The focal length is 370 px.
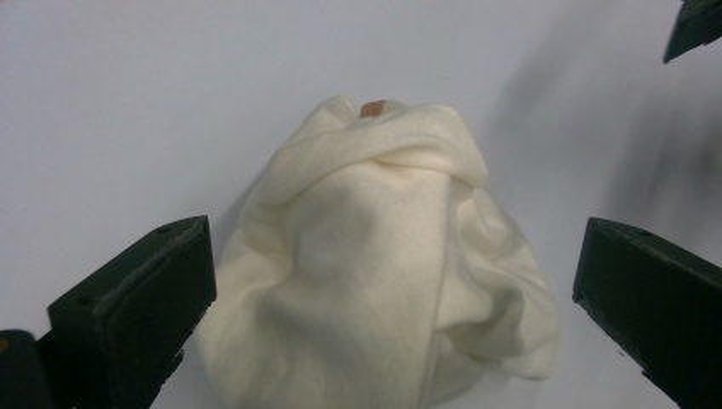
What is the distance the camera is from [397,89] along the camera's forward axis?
22.2 centimetres

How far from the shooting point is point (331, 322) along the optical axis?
0.092 meters

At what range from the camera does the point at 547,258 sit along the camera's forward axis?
179mm

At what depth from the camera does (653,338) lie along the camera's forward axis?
0.205 ft

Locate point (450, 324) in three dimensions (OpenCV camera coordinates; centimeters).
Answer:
(2.2, 2.9, 9.0)

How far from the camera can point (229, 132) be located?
0.194 meters

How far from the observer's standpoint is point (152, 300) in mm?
64

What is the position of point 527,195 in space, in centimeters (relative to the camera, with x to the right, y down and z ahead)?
(8.8, -0.5, 19.6)

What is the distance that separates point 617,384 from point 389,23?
0.238m

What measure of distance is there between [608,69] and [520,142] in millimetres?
104

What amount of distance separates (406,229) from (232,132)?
0.137 meters

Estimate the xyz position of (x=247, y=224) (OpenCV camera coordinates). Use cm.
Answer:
(-3.8, 0.7, 12.5)

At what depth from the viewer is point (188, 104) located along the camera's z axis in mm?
200

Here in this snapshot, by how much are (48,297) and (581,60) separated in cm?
32.6

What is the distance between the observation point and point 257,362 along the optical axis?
4.31 inches

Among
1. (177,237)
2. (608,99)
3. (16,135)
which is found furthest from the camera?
(608,99)

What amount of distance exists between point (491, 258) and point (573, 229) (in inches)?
3.08

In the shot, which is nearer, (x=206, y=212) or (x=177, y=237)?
(x=177, y=237)

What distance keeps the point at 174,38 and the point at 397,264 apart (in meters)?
0.216

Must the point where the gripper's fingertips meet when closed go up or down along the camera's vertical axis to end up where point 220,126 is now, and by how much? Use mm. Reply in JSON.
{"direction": "up", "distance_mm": 49}

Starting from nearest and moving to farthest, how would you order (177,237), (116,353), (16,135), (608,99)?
(116,353) → (177,237) → (16,135) → (608,99)

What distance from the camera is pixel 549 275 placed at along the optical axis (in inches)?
6.91

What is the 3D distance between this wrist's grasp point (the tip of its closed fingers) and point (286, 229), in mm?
33

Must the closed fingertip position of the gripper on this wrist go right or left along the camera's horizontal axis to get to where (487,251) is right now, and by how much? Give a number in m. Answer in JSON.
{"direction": "right", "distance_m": 0.038}

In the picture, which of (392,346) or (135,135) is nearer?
(392,346)

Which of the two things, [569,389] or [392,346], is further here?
[569,389]

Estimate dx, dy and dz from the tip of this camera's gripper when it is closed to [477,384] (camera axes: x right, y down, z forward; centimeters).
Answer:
(3.8, 6.5, 3.5)
